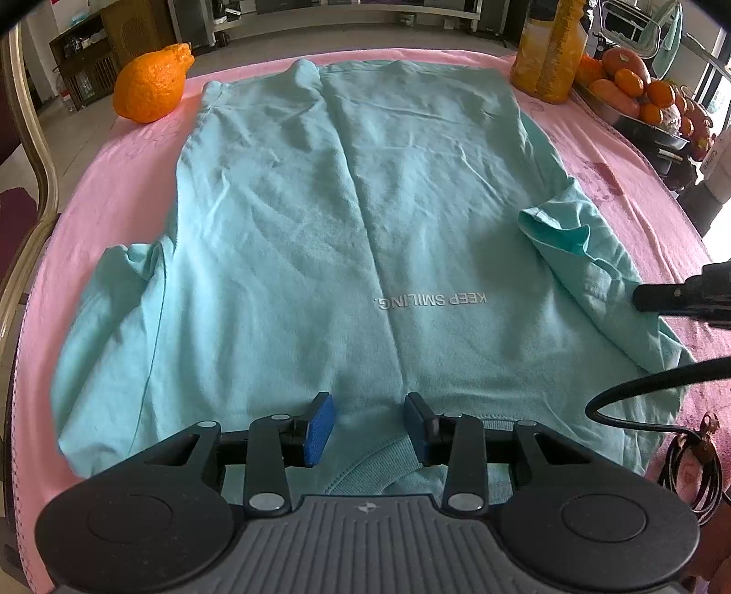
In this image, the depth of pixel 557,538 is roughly 45 mm.
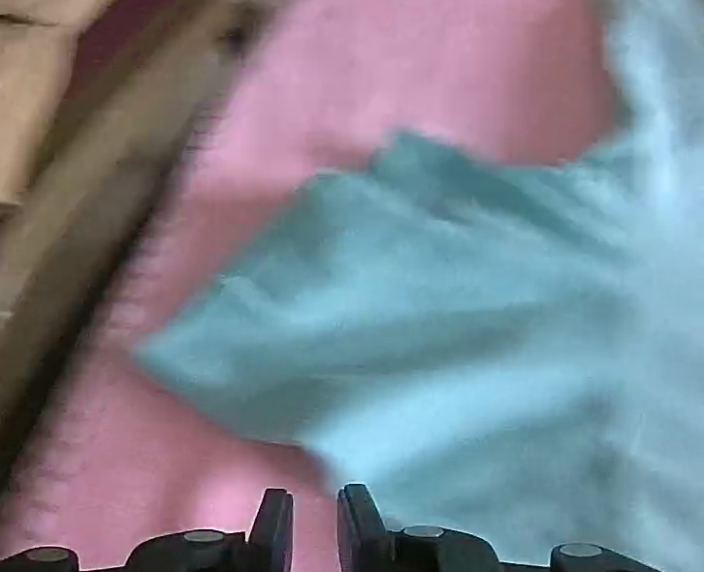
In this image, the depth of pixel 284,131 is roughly 282 mm.
